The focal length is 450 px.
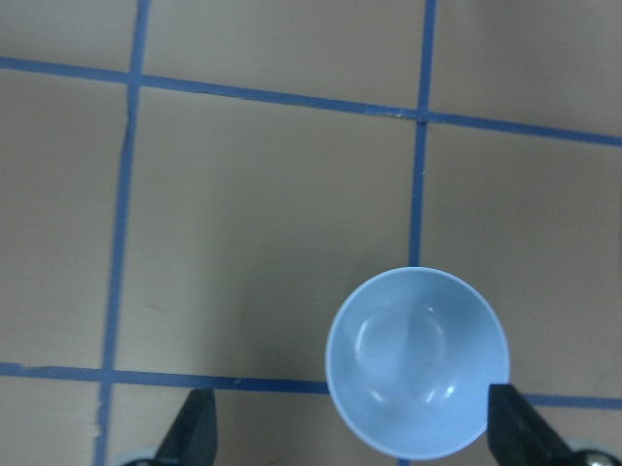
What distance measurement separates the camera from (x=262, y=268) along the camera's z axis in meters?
0.37

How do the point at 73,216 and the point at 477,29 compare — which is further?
the point at 477,29

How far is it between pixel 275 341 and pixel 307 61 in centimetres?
24.0

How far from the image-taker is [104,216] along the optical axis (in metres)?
0.36

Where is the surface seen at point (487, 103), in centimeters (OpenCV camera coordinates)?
(15.7, -11.9, 40.7)

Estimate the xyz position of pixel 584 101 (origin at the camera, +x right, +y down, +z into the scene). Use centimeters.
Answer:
(25.2, -12.4, 41.8)

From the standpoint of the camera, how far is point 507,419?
0.13 meters

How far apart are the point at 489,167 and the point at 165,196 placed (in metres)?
0.28

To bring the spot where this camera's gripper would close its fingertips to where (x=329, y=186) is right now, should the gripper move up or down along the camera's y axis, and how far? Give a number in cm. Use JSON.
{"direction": "up", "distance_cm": 9.8}

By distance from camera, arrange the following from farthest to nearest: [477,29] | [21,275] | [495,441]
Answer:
[477,29] > [21,275] > [495,441]

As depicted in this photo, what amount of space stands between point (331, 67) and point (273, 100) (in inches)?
2.35

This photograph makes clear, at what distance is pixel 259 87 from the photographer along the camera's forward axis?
15.14 inches

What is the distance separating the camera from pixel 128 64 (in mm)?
374

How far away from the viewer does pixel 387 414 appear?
1.165ft

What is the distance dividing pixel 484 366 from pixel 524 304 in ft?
0.26

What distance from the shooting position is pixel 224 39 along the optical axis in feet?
1.26

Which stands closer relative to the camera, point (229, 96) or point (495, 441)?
point (495, 441)

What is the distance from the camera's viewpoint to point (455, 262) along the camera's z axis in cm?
39.3

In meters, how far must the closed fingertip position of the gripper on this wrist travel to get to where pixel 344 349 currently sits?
0.20

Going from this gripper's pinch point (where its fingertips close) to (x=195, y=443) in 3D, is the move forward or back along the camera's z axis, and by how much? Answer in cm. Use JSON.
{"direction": "back", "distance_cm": 3.5}

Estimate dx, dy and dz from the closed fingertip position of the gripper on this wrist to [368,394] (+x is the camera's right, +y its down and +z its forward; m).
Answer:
(0.032, 0.071, 0.203)

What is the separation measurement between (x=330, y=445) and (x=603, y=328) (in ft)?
0.86

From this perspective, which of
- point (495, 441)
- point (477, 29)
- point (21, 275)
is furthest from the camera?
point (477, 29)

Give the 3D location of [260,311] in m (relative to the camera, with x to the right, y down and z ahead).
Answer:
(-0.043, 0.063, 0.370)

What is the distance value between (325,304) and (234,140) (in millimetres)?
157

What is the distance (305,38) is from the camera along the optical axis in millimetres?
392
